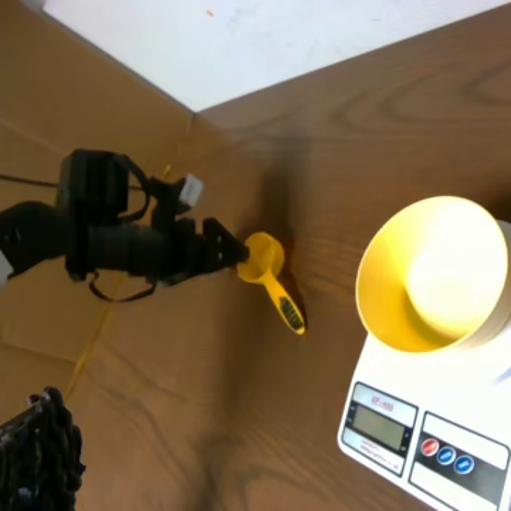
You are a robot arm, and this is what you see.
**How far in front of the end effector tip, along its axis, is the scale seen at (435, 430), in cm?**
18.5 centimetres

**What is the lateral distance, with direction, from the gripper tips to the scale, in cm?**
10.9 centimetres to the right

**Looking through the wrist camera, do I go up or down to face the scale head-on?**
Down

